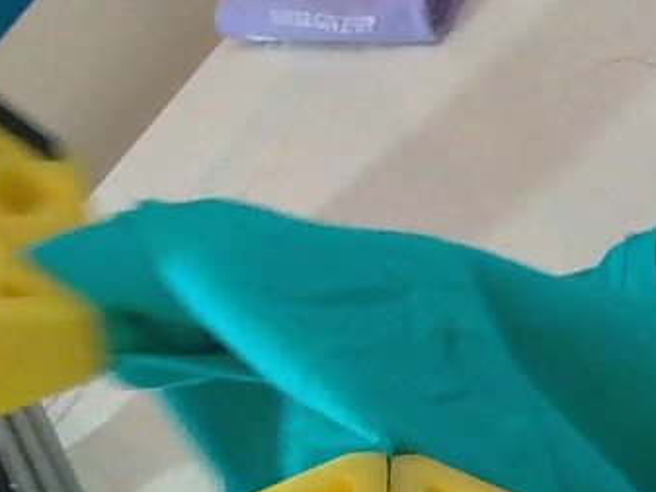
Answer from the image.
Query: what is distance of point x=504, y=92 to the camera
Result: 0.467 meters, roughly.
Query: When you look at this picture and think about how far things are from the camera, which would you say is nearer, point x=231, y=223 or point x=491, y=51?
Result: That's point x=231, y=223.
Query: Which sits in front relative to the camera, point x=49, y=362 or point x=565, y=24?
Result: Point x=49, y=362, by the look of it.
Query: Estimate the distance that separates point x=491, y=51 and point x=49, y=362.
Result: About 0.422 meters apart.
Query: How far apart, point to point, are point x=12, y=309 and point x=565, y=24?
Result: 0.422 meters or so.
Query: Work out how far point x=301, y=344 is from the camera's viewpoint.
Result: Roughly 0.114 meters.
Query: From the camera's point of view, is point x=12, y=309 more than 0.07 meters away?
Result: yep
Query: Estimate the distance that separates point x=504, y=92 and point x=301, y=344.
Result: Somewhere around 0.387 meters.
